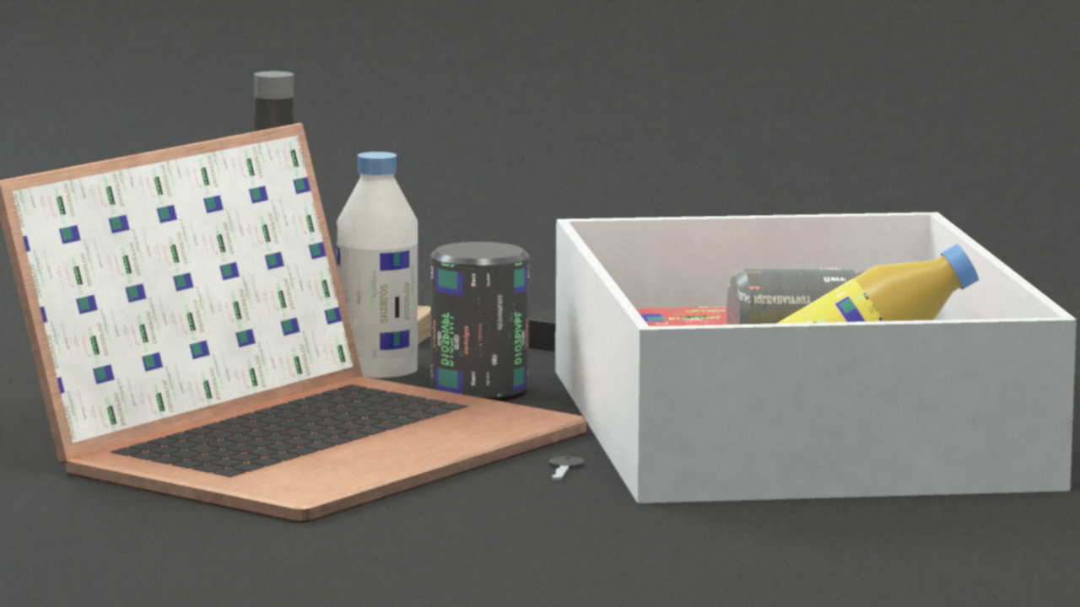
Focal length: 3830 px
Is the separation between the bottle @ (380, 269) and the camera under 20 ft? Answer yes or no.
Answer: Yes.
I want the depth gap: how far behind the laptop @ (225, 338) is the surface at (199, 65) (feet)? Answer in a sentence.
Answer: Along the optical axis, the surface at (199, 65) is offset behind the laptop @ (225, 338) by 5.8 ft.
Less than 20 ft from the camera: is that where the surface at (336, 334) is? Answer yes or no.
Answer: Yes.
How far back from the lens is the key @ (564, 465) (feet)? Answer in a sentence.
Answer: The scene depth at the key @ (564, 465) is 8.8 ft.
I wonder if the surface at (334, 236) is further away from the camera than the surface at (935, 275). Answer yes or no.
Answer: Yes.
